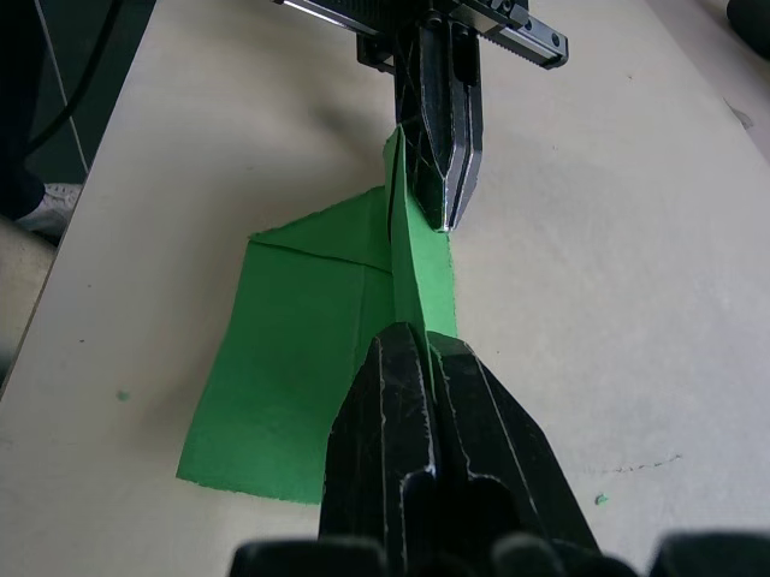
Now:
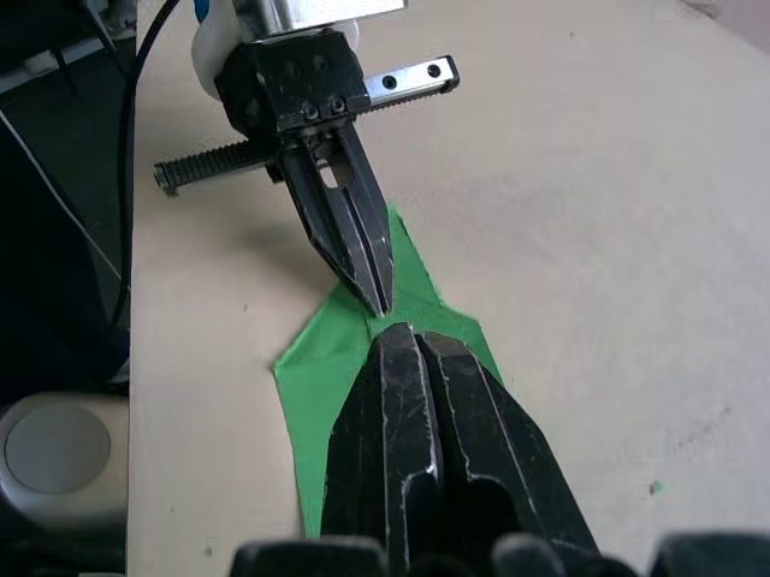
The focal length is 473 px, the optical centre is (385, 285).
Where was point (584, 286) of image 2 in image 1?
[582, 296]
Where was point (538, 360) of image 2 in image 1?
[525, 344]
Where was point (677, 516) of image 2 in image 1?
[613, 535]
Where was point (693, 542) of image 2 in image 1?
on the gripper
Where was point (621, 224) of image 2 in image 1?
[628, 256]
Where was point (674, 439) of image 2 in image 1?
[626, 464]
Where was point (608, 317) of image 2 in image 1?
[596, 333]
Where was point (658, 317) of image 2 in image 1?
[639, 351]
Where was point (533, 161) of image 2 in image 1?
[567, 167]
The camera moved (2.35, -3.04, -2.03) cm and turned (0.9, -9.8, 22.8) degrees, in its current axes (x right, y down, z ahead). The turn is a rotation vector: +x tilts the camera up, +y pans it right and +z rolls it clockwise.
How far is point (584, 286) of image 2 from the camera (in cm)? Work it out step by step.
Same point in image 1: (582, 296)
Lens distortion: small
With the camera's turn undone = (582, 296) rotated by (-0.9, 9.8, -22.8) degrees = (672, 203)
Disparity in x = 672 − 584 = 88 px
Pixels from centre = 672 − 385 = 287 px
Depth = (focal length × move right − pixels from centre × move ahead) / disparity = (473 × 2.35 − 287 × (-2.03)) / 88 = (1111.55 − (-582.61)) / 88 = 1694.16 / 88 = 19.3 cm
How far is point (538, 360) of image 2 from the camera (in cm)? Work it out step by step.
Same point in image 1: (525, 344)
Lens distortion: small
With the camera's turn undone = (525, 344) rotated by (-0.9, 9.8, -22.8) degrees = (632, 276)
Disparity in x = 632 − 538 = 94 px
Pixels from centre = 632 − 385 = 247 px
Depth = (focal length × move right − pixels from centre × move ahead) / disparity = (473 × 2.35 − 247 × (-2.03)) / 94 = (1111.55 − (-501.41)) / 94 = 1612.96 / 94 = 17.2 cm
